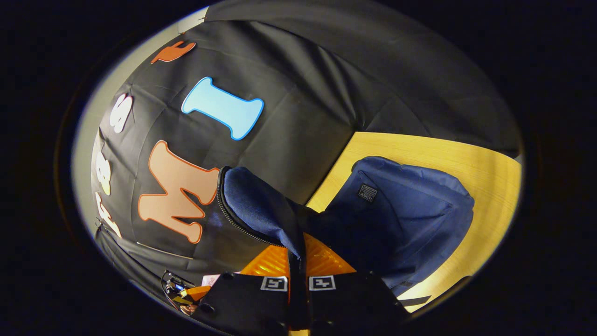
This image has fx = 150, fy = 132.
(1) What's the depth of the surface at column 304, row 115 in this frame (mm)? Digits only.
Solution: 464
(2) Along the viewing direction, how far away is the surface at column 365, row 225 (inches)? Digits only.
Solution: 8.8
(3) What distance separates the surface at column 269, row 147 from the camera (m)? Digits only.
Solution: 0.458
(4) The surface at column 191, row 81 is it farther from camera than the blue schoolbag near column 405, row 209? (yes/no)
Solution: yes
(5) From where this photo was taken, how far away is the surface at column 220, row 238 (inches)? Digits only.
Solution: 18.4
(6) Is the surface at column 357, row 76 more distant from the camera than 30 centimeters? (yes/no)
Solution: yes
